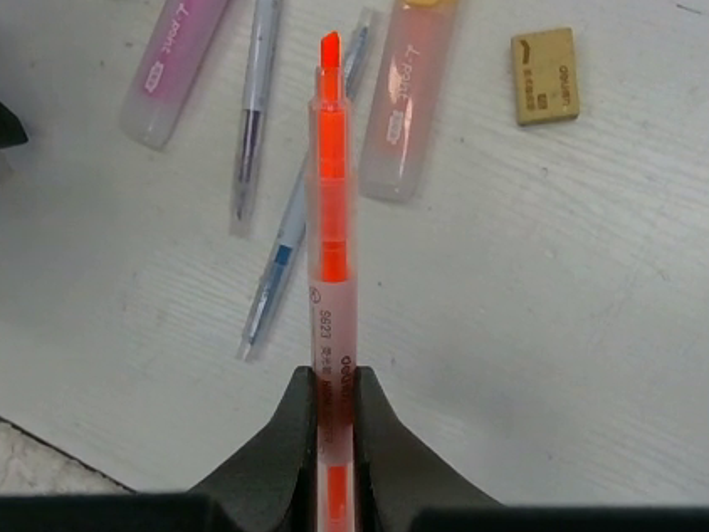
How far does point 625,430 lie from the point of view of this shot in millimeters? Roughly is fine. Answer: ~251 millimetres.
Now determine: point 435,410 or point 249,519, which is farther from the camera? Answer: Point 435,410.
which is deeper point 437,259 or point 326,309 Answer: Point 437,259.
